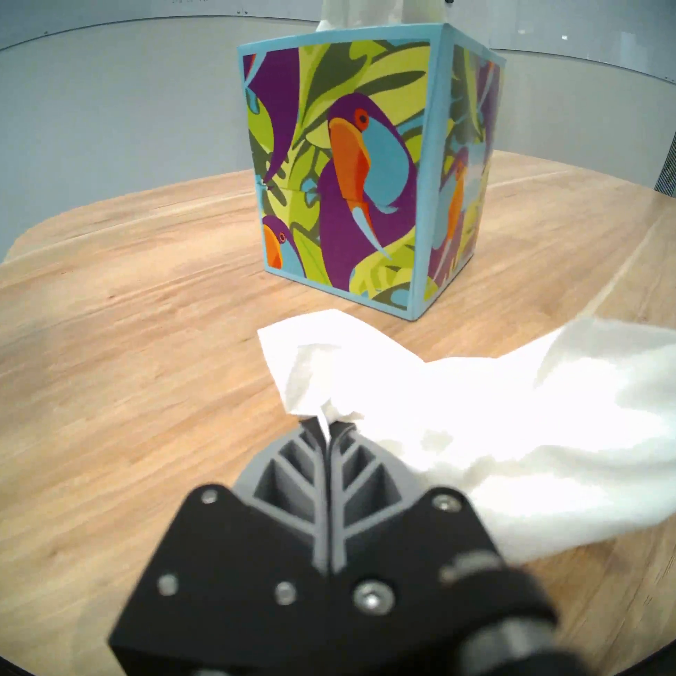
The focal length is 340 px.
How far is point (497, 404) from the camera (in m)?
0.121
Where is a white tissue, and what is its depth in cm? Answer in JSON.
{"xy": [575, 439], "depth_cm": 10.4}
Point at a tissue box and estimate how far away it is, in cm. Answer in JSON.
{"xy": [372, 123], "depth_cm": 13.5}
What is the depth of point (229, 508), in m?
0.070
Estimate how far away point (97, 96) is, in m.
1.172
